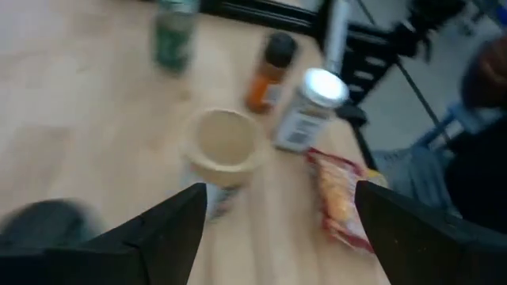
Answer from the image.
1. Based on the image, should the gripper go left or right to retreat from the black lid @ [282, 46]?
left
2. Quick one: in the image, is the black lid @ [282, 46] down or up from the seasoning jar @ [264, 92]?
up
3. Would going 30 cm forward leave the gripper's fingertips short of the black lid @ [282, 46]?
no
